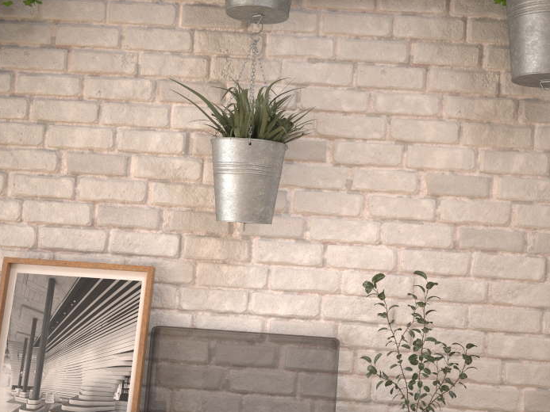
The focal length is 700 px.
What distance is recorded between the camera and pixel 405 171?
190 cm

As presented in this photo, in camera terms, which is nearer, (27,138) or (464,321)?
(464,321)

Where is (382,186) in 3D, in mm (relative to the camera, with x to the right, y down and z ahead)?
(295, -53, 1909)

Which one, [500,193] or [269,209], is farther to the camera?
[500,193]

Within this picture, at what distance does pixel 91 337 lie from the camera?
6.27 ft

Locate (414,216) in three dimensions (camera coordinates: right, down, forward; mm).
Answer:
(381, 29, 1897)

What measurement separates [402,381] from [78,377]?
865mm

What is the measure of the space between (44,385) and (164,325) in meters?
0.34

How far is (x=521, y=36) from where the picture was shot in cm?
166

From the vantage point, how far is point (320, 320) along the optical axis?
1919 millimetres

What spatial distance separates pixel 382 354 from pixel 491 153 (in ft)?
2.05

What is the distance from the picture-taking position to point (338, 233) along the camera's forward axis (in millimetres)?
1918

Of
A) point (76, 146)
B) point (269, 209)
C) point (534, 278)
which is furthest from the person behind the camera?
point (76, 146)

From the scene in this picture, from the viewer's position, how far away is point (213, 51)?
1.97m

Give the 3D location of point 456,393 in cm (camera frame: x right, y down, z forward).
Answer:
(49, 51, 187)

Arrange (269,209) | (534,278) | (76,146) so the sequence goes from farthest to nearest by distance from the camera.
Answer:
(76,146) > (534,278) > (269,209)

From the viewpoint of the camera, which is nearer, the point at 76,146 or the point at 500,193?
the point at 500,193

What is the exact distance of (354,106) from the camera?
192 centimetres

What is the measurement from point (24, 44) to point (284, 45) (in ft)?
2.40

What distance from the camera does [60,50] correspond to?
6.61ft

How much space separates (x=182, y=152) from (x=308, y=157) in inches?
13.7

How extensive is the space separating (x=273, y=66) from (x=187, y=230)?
0.51 metres

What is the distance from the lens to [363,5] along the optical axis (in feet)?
6.33
